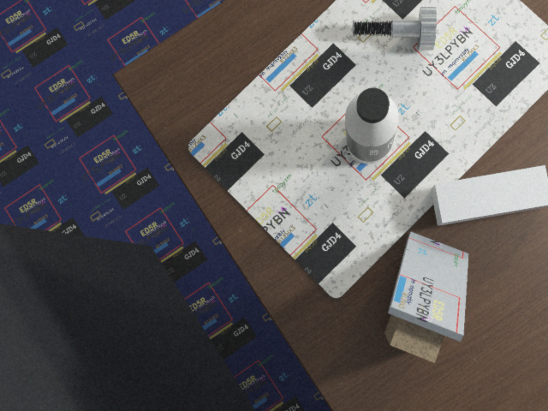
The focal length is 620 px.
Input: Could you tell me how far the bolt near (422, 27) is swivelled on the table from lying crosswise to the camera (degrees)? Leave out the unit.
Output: 2
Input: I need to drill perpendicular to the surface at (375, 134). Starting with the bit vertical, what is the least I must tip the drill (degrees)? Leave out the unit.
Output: 67
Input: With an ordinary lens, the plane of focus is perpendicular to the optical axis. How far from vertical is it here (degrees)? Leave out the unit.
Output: 80
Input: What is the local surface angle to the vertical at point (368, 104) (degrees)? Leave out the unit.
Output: 90
